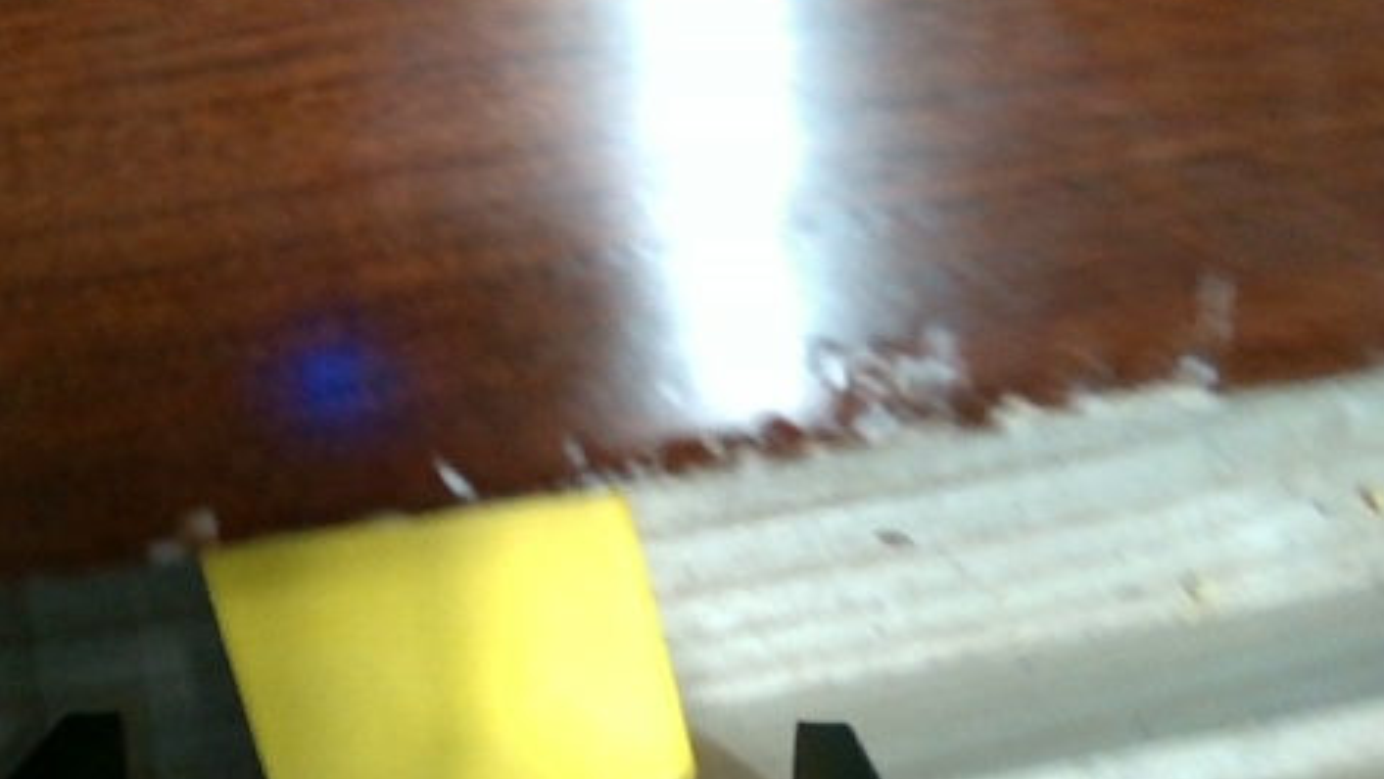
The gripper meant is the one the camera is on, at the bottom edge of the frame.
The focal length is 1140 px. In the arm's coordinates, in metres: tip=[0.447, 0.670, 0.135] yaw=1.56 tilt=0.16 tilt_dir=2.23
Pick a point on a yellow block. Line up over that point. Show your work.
Yellow block: at (456, 677)
Spot straight below the gripper: (470, 750)
Offset right in the image ≈ -0.002 m
Offset up in the image ≈ 0.017 m
Image right, in the arm's axes = (cos(yaw), sin(yaw)) = (cos(1.56), sin(1.56)) = (0.011, 1.000)
Image up, in the arm's axes = (-sin(yaw), cos(yaw)) = (-1.000, 0.011)
Move = offset right × image right + offset up × image up = -0.002 × (0.011, 1.000) + 0.017 × (-1.000, 0.011) = (-0.017, -0.002) m
Target = tip + move = (0.447, 0.670) + (-0.017, -0.002) = (0.430, 0.668) m
Length of the move = √((-0.017)² + (-0.002)²) = 0.017 m
Lined up to begin with (within 0.02 m)? 0.017 < 0.02, so yes
